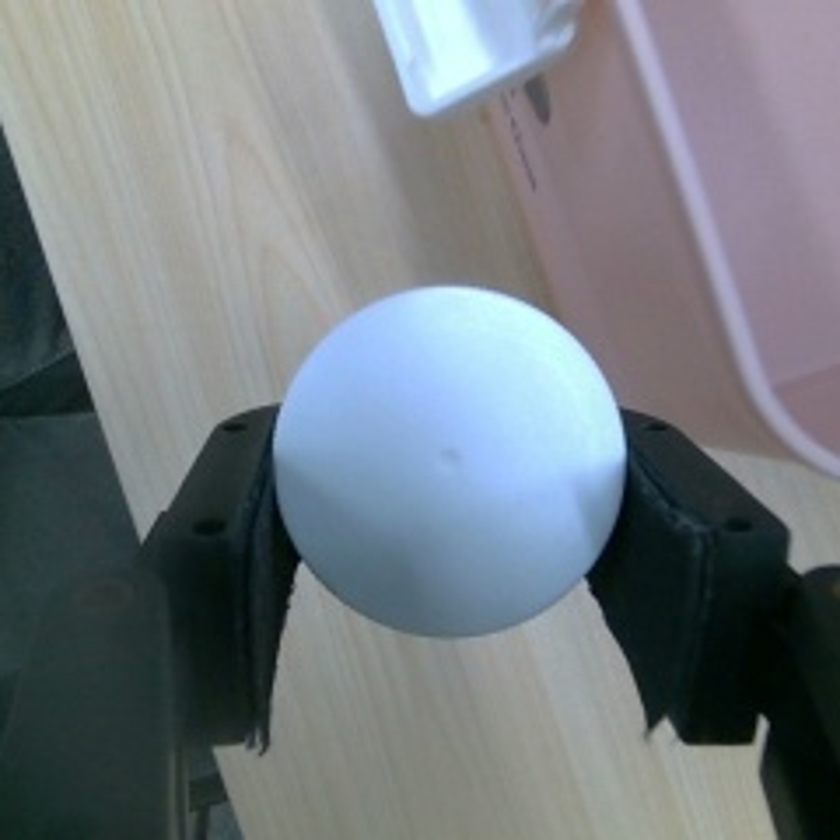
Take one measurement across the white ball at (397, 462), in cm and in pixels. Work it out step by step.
True size ≈ 3.9 cm
Edge pixels: (274, 462), (624, 462)
Apparent size = 624 − 274 = 350 px
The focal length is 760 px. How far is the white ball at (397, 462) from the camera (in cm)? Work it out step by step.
Distance = focal length × true size ÷ apparent size = 760 × 3.9 ÷ 350 = 8.5 cm
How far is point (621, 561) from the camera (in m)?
0.088
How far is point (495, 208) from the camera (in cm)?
23.8
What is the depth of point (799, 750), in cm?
6.7
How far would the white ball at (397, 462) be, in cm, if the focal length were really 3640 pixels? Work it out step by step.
Distance = focal length × true size ÷ apparent size = 3640 × 3.9 ÷ 350 = 40.6 cm
